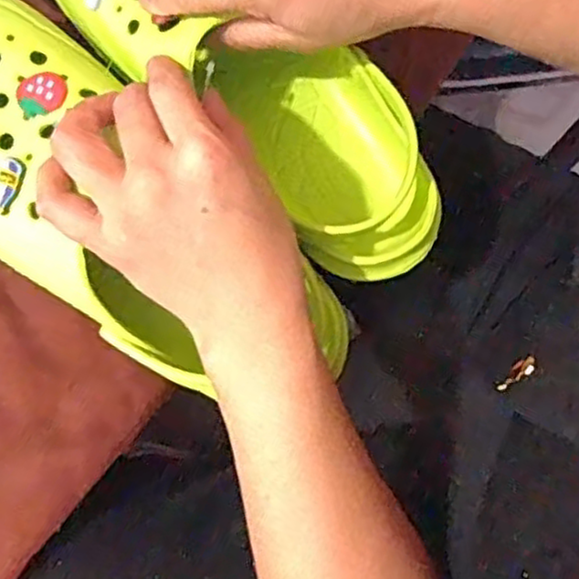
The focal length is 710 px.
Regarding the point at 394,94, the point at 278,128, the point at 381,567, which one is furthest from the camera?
the point at 278,128

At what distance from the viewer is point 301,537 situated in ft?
1.07

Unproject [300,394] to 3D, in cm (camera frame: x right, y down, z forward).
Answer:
(0.5, 4.5, 31.9)

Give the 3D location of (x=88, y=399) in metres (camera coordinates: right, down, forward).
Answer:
(-0.113, 0.060, 0.414)

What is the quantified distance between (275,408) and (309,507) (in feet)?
0.15

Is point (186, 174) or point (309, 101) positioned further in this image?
point (309, 101)

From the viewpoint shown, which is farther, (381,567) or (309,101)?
(309,101)

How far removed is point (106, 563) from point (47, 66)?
84.1 cm

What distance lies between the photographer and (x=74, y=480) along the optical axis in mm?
421

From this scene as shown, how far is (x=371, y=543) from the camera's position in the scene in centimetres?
33.1

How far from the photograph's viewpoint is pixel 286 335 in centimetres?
31.7

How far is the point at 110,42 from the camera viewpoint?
1.269ft

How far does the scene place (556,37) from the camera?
1.179 feet

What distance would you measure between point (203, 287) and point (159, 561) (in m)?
0.86

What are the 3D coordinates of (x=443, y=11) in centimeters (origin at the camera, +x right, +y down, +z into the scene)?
(7.7, -13.8, 33.6)

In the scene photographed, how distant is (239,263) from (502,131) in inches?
12.45

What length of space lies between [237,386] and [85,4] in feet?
0.76

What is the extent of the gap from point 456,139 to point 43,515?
0.38 m

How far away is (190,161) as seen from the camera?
0.29m

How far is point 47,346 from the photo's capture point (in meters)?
0.41

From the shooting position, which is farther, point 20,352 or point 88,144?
point 20,352

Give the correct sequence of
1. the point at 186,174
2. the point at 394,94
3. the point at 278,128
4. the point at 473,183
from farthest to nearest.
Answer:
the point at 473,183, the point at 278,128, the point at 394,94, the point at 186,174

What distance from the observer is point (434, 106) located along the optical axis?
21.35 inches
